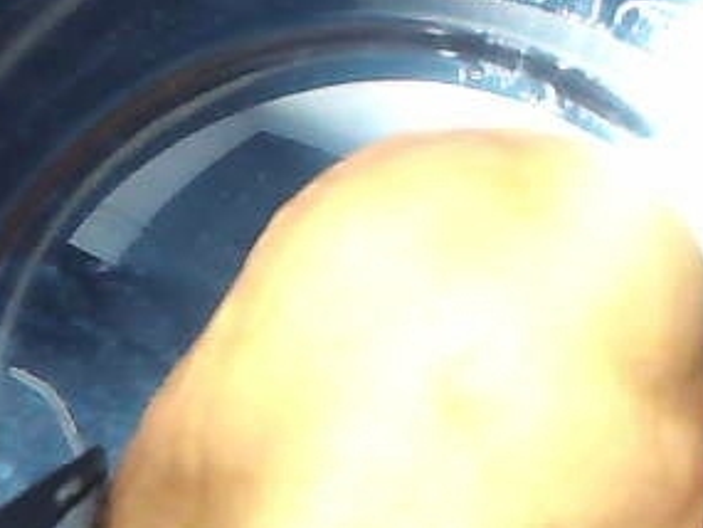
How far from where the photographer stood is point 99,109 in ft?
0.565

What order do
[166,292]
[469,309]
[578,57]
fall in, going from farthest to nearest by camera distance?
[166,292] > [578,57] > [469,309]

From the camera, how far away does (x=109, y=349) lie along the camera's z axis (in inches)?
7.35

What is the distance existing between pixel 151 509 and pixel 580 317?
0.043 metres

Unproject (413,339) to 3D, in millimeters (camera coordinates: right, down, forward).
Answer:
(5, 7, 96)

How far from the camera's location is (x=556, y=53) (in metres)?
0.170

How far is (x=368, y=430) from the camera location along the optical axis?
0.093 m

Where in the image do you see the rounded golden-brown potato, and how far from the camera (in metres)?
[413,514], 0.090 metres

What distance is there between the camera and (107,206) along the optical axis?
18.2cm

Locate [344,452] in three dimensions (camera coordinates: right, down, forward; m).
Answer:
(-0.001, 0.016, 0.093)

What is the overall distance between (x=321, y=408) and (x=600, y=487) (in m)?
0.025

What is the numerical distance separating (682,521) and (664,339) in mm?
18

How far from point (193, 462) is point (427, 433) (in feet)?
0.074

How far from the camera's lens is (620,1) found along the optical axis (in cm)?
15.6

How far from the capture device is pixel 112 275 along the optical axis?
0.186 meters

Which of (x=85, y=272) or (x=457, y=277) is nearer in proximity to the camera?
(x=457, y=277)

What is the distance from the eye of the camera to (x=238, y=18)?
0.559ft

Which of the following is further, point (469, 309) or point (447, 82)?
point (447, 82)
